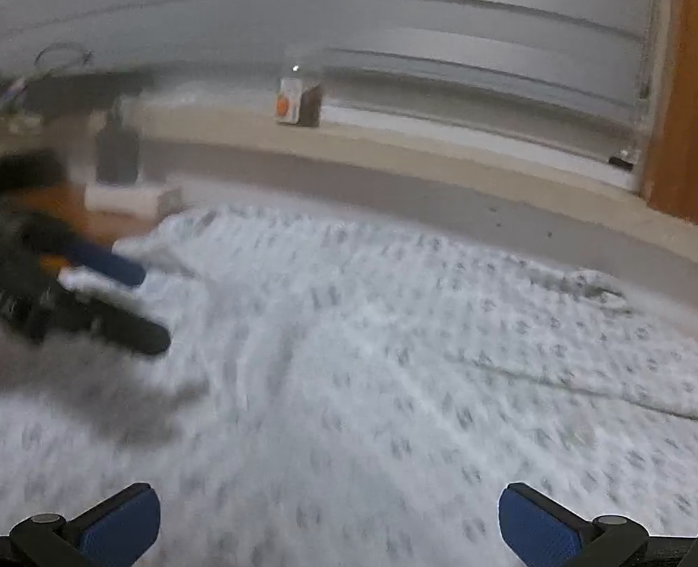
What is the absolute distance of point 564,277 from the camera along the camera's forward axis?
451mm

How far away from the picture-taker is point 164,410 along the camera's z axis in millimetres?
247

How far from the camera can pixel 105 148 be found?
1.923 feet

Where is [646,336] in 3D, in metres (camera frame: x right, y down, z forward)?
(0.256, 0.036, 0.395)

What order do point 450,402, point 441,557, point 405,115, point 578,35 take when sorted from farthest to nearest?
point 405,115
point 578,35
point 450,402
point 441,557

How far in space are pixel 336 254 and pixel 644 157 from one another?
1.058 ft

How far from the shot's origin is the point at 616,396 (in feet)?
1.012

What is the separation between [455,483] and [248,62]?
576 mm

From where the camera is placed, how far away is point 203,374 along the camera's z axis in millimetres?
279

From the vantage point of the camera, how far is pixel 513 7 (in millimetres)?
480

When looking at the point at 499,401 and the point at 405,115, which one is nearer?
the point at 499,401

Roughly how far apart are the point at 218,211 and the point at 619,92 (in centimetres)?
43.2

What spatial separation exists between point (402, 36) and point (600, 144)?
0.242m

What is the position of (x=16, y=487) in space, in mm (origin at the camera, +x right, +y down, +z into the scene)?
(-151, 87, 187)

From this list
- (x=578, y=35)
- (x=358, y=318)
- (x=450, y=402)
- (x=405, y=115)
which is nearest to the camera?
(x=450, y=402)

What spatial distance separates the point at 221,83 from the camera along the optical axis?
2.112ft

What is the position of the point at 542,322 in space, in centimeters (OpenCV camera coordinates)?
(15.2, 2.7, 39.1)

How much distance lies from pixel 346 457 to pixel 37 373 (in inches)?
7.32

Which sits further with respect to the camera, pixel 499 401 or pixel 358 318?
pixel 358 318

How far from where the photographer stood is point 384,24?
0.542 m

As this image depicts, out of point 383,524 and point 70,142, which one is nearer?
point 383,524

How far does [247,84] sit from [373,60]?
170mm

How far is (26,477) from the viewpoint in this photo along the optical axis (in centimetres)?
19.3
